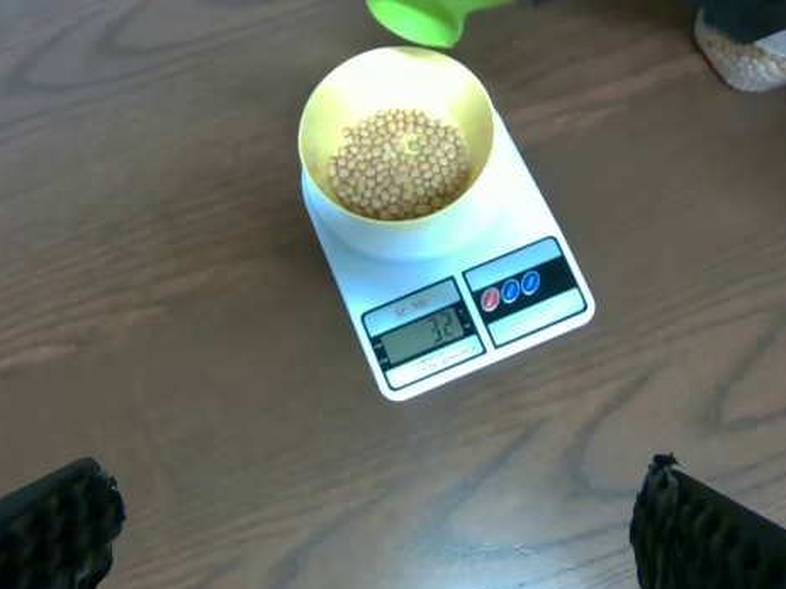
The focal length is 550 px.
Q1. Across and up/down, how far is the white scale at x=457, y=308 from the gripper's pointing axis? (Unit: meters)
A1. Go 0.050 metres right and 0.090 metres down.

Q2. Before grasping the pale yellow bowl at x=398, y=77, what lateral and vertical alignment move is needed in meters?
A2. Slide 0.011 metres right and 0.048 metres up.

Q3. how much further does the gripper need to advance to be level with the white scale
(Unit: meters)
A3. 0.256 metres.

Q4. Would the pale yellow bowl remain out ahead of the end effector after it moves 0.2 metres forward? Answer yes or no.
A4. yes

